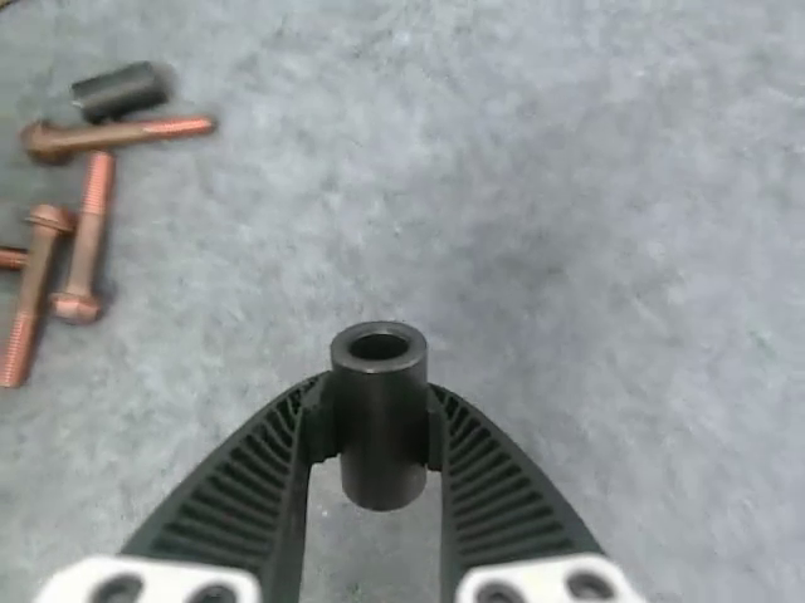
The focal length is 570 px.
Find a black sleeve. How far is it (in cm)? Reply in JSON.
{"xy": [379, 416], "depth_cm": 11.8}
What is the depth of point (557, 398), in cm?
25.0
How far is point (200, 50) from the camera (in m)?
0.269
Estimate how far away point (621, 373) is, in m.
0.254
